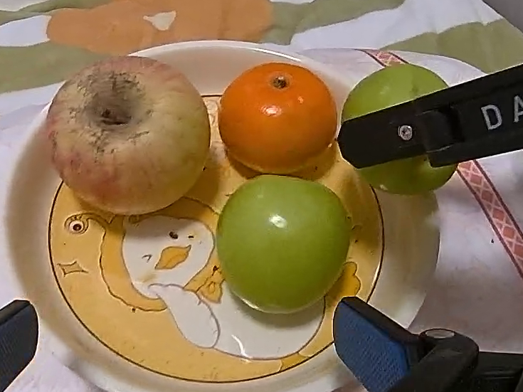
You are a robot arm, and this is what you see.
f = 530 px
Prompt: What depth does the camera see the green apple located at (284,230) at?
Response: 7.6in

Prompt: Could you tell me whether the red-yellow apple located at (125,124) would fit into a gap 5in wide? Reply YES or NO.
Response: YES

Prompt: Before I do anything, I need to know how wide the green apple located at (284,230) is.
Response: 2.0in

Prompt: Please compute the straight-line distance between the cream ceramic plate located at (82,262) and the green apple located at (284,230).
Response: 4.0in

